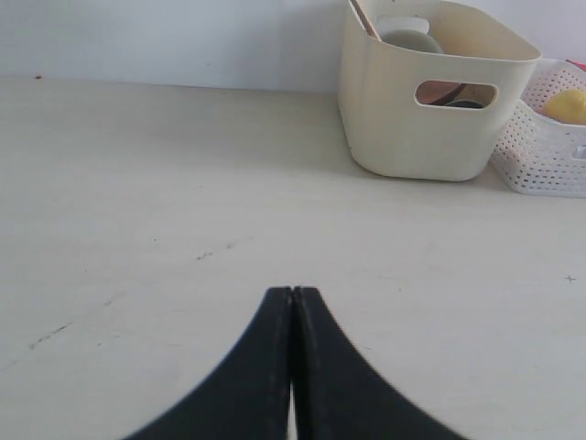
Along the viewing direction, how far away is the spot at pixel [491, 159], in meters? 0.55m or so.
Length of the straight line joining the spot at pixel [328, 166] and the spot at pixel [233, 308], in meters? 0.23m
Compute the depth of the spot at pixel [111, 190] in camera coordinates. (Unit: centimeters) Depth: 44cm.
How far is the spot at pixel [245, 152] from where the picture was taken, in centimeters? Roughly 52cm from the viewpoint.
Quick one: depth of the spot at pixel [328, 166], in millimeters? Approximately 513mm.
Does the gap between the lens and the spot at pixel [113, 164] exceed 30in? Nope.
